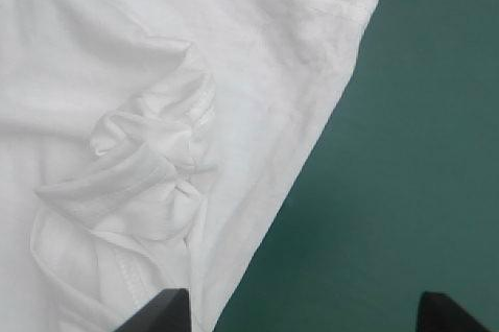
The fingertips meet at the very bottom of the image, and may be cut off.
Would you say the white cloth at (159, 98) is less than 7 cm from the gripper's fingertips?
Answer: no
